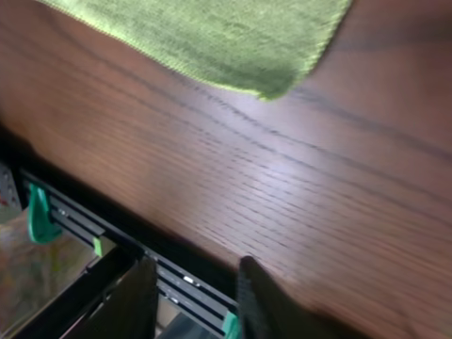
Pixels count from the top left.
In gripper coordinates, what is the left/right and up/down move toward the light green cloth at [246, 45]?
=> 2.6cm right, then 6.3cm up
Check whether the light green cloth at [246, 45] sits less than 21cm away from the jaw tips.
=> yes
